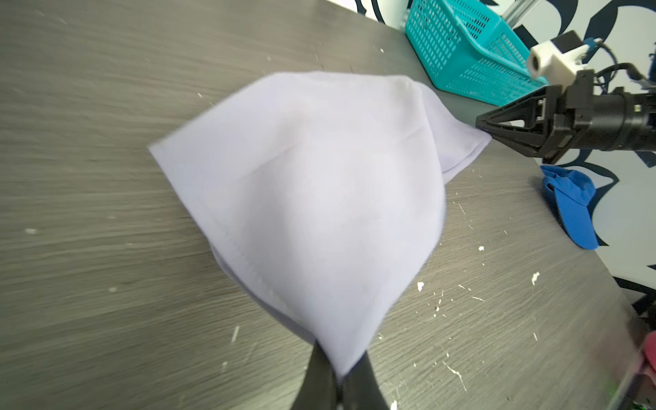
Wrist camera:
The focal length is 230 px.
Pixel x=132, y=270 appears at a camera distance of 15.2 cm.
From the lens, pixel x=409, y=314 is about 23.2 cm away.
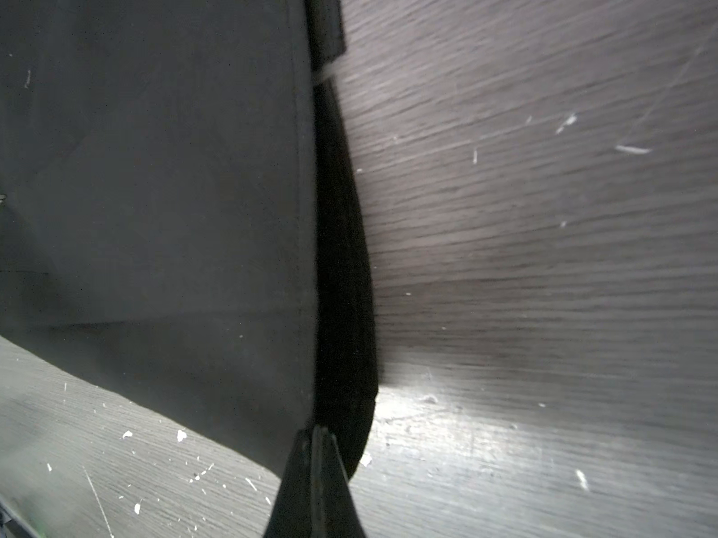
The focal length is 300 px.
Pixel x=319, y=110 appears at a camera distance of 12.7 cm.
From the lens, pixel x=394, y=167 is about 12.3 cm away.
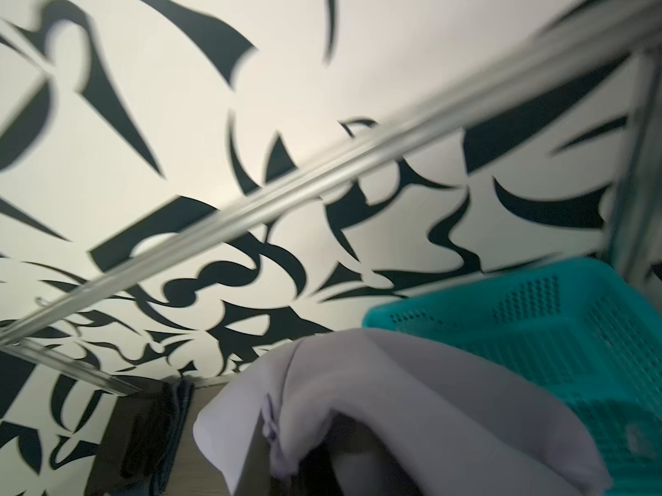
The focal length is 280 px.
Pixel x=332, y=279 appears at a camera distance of 48.8 cm.
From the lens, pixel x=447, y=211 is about 39.2 cm away.
